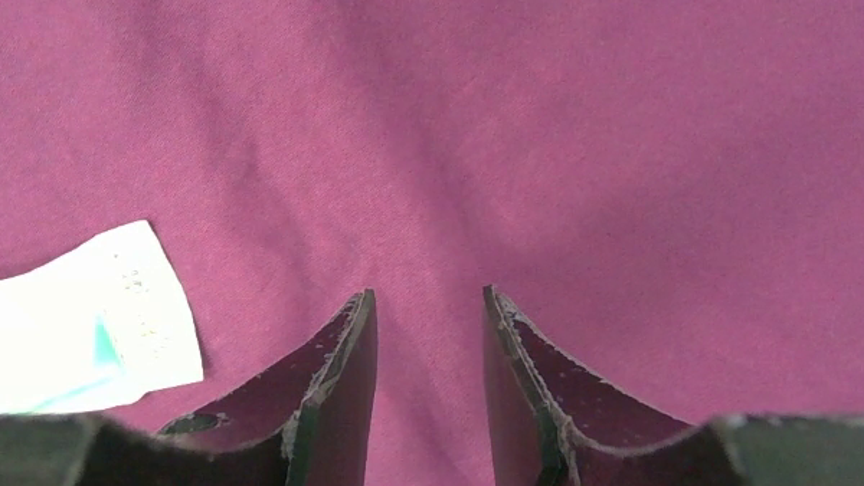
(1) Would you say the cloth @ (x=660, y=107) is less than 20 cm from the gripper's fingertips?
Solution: yes
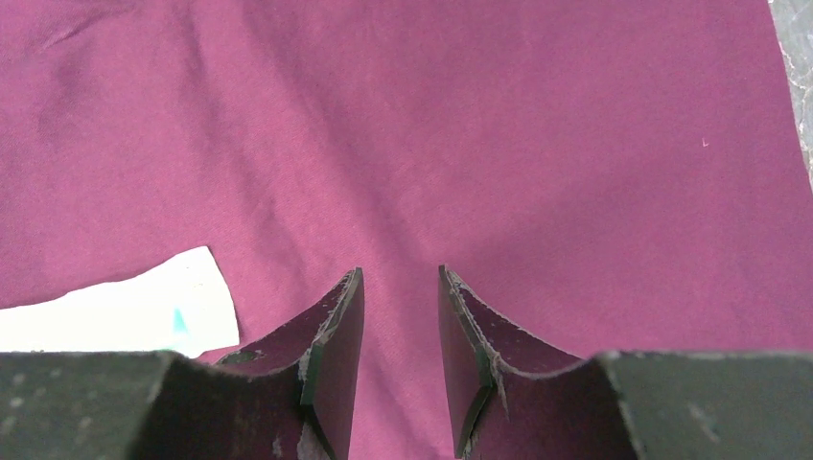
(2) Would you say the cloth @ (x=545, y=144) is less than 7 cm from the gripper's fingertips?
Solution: no
